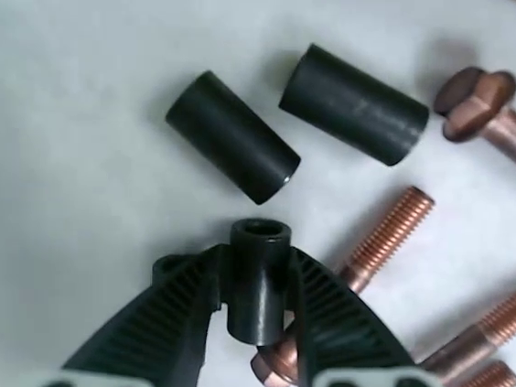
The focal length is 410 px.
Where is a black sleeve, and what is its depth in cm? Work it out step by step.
Pixel: (260, 242)
Endpoints: (254, 345), (261, 219)
Apparent span = √((261 − 254)² + (345 − 219)²) = 126 px
Physical span ≈ 3.5 cm
Depth = focal length × physical span ÷ apparent span = 410 × 3.5 ÷ 126 = 11.4 cm
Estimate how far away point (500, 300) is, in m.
0.123
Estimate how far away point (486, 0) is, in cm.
9.7
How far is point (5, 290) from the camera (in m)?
0.131
